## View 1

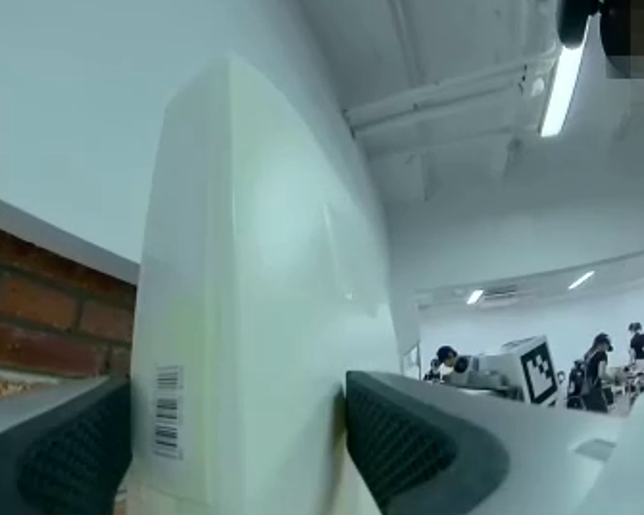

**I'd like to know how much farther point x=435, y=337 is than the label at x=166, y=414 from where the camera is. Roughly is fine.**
about 4117 mm

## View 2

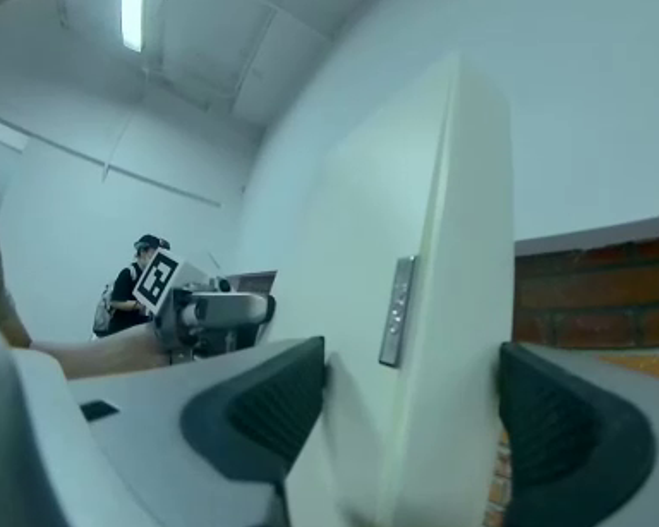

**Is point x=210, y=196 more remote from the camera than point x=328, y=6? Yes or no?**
yes

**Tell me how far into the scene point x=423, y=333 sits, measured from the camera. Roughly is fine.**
about 77 mm

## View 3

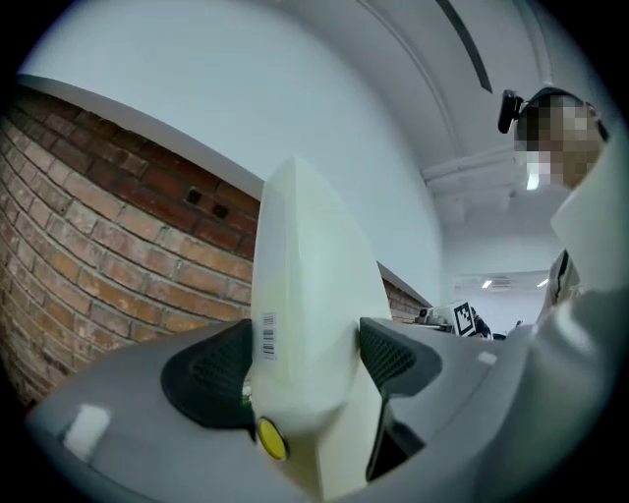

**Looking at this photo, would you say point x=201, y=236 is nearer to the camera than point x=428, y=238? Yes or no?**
yes

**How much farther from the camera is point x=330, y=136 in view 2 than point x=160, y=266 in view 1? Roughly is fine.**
810 mm

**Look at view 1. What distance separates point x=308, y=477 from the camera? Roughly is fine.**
about 79 mm

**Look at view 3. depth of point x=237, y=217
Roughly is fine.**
about 366 mm

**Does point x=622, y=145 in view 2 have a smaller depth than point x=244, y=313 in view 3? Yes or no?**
yes

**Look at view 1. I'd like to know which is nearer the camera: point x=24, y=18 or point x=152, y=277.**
point x=152, y=277

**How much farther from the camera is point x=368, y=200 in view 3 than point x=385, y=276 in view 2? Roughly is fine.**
412 mm

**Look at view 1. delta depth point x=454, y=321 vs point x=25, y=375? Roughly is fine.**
about 3957 mm

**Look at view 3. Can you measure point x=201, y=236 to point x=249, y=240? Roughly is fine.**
about 121 mm

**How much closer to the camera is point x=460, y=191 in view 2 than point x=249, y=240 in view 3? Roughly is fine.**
295 mm

